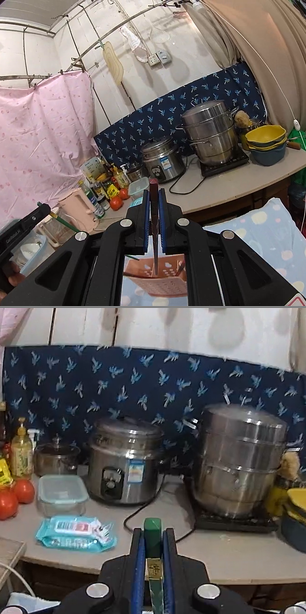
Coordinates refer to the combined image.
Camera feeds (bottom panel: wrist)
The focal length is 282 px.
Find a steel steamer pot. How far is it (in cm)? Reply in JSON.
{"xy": [238, 463], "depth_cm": 77.7}
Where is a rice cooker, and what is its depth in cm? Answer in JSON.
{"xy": [123, 463], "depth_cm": 84.7}
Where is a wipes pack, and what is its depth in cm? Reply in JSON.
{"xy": [77, 532], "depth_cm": 66.6}
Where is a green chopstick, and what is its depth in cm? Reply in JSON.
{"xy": [154, 569], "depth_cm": 11.3}
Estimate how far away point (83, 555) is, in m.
0.644
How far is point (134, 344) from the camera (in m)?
1.110
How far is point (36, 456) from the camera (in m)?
1.010
